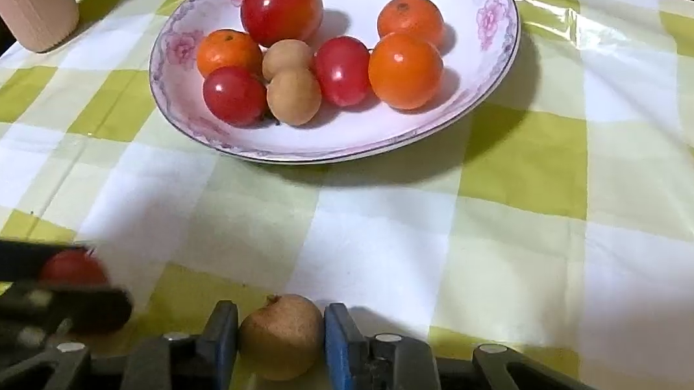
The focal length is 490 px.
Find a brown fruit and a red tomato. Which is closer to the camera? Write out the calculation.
Brown fruit: at (282, 335), depth ≈ 13.5 cm
Red tomato: at (282, 4), depth ≈ 22.8 cm
Compare the depths: 13.5 < 22.8
Closer: brown fruit
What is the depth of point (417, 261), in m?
0.18
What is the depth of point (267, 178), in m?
0.22
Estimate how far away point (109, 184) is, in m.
0.24
